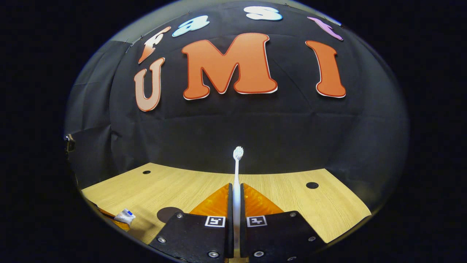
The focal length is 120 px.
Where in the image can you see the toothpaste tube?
(124, 217)

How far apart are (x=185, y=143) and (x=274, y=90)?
0.452m

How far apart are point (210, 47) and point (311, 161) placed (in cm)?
68.1

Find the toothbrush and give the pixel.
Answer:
(237, 175)

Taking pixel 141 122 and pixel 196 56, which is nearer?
pixel 196 56

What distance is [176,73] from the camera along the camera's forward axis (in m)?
0.397

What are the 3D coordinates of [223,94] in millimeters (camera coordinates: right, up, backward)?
(-39, 166, -398)

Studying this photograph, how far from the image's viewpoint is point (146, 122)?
52.9 cm

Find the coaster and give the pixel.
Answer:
[168, 214]

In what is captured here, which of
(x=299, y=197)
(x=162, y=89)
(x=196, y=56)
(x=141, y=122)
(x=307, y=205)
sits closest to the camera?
(x=307, y=205)

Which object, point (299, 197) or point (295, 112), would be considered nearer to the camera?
point (299, 197)

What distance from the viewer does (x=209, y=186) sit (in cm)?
42.1

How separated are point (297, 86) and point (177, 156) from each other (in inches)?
25.54

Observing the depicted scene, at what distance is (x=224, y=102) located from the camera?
41.1 centimetres

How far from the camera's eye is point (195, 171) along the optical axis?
22.22 inches

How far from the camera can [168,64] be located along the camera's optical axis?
0.387 metres

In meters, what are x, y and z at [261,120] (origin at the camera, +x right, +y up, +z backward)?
(0.097, 0.059, -0.407)

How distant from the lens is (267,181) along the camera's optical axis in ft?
1.409

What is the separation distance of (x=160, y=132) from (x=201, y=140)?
9.97 inches

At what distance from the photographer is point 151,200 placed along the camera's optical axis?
11.00 inches
